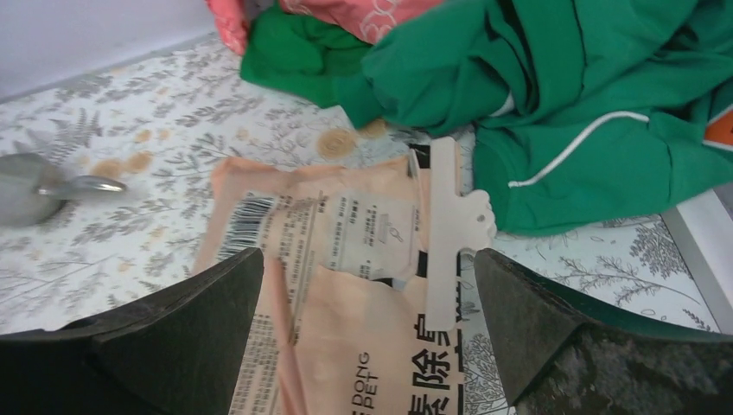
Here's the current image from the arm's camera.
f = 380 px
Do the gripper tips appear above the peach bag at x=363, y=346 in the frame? Yes.
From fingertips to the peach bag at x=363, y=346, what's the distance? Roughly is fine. 4 inches.
